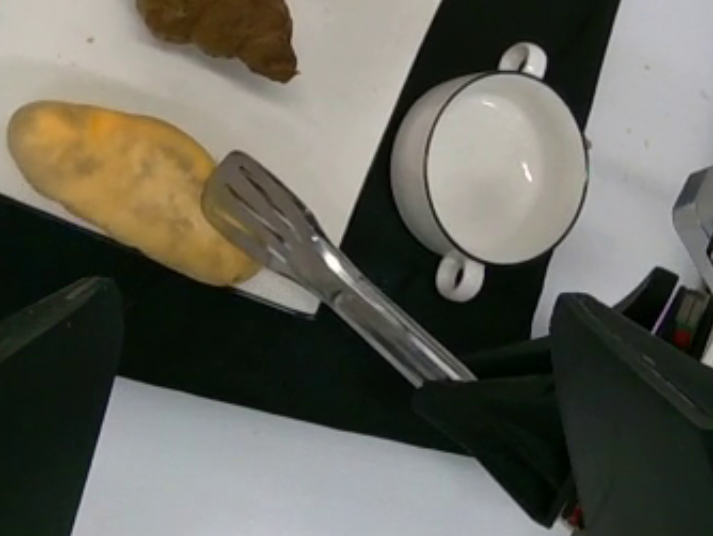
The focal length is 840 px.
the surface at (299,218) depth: 0.392 metres
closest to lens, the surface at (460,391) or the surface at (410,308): the surface at (460,391)
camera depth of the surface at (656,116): 0.563 metres
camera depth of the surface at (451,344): 0.499 metres
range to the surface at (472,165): 0.485 metres
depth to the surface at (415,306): 0.489 metres
